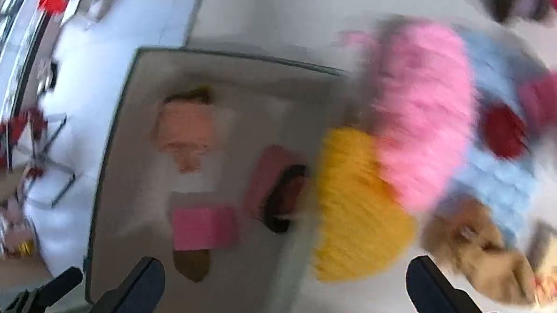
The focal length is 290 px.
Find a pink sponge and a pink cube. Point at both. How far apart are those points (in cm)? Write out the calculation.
Pink sponge: at (423, 105), depth ~ 18.3 cm
Pink cube: at (209, 226), depth ~ 28.7 cm
Gap in the image plane ~ 20.1 cm
Depth gap = 28.7 - 18.3 = 10.4 cm
Straight-line distance = sqrt(gap in the image plane**2 + depth gap**2) = sqrt(20.1**2 + 10.4**2) = 22.6 cm
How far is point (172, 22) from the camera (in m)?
1.071
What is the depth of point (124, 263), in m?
0.302
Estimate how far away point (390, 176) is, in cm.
21.1
